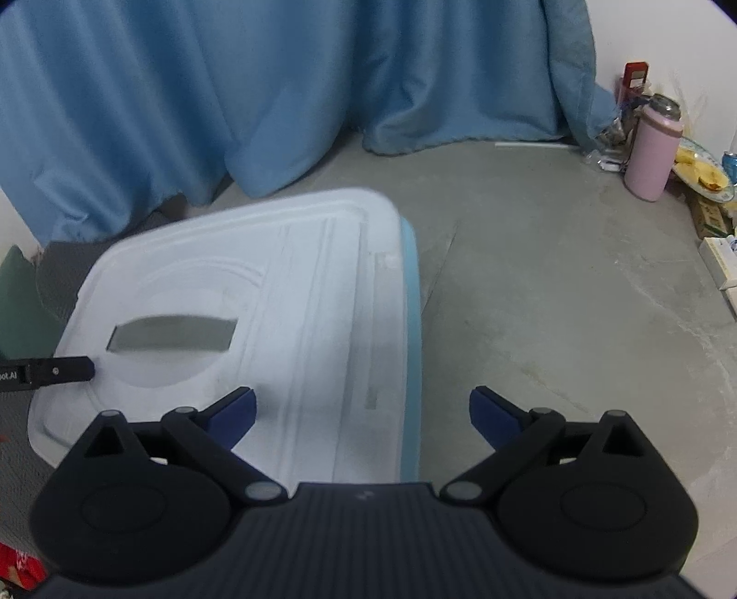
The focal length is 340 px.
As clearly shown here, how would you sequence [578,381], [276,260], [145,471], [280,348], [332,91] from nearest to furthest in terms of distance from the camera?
[145,471], [280,348], [276,260], [578,381], [332,91]

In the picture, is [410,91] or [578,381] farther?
[410,91]

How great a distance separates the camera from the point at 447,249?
443 mm

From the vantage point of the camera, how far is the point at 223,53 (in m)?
0.46

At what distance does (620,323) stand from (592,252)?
11.5cm

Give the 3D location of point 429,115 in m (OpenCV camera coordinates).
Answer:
(0.114, -0.352, 0.544)

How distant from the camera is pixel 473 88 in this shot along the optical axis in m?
0.53

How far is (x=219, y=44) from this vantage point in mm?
440

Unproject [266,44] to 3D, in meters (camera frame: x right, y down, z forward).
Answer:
(-0.172, -0.452, 0.436)

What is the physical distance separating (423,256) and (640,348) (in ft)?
0.99

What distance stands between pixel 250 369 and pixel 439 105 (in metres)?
0.58

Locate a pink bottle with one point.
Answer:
(652, 152)

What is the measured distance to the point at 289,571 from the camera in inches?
1.43

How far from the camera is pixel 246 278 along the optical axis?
205 mm

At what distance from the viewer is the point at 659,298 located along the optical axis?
0.33 m

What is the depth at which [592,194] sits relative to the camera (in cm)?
45.8

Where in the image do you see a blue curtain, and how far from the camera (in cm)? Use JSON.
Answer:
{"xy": [231, 92], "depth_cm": 52.8}

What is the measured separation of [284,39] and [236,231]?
43.4cm

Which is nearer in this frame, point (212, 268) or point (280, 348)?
point (280, 348)
